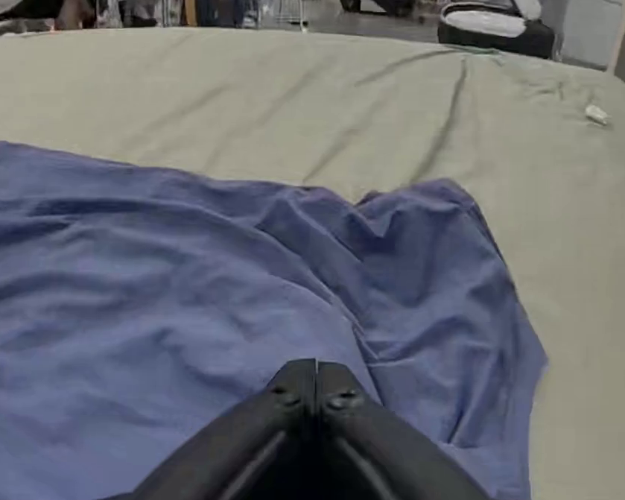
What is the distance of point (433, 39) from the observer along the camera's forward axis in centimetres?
271.9

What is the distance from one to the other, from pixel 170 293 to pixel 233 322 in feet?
0.204

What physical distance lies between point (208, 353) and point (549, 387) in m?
0.246

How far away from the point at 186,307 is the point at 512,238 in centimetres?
31.4

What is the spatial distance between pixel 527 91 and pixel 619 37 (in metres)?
0.501

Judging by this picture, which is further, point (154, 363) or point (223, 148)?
point (223, 148)

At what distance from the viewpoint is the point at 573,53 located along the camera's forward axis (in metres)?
2.430

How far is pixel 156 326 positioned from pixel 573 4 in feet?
10.488

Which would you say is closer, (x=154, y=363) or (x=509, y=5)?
(x=154, y=363)

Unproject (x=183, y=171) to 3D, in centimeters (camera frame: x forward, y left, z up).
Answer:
(44.9, 14.3, 8.3)

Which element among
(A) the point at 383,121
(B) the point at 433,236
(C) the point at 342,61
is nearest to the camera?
(B) the point at 433,236

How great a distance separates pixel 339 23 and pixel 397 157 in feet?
9.624

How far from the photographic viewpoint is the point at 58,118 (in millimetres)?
558

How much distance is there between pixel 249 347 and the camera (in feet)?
0.935

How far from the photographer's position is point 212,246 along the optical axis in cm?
36.2

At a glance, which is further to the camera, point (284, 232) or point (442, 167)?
point (442, 167)

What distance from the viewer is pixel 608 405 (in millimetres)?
260

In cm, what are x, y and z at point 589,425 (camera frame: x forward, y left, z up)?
(25.1, -19.6, -13.5)

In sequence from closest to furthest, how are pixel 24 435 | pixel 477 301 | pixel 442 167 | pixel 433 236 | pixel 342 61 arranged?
1. pixel 24 435
2. pixel 477 301
3. pixel 433 236
4. pixel 442 167
5. pixel 342 61

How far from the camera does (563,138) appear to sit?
578mm

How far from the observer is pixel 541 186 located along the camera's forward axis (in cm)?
47.1

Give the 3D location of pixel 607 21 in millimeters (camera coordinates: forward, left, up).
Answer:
(2191, -2098, 1522)

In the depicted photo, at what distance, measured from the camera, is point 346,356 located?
27.5 centimetres
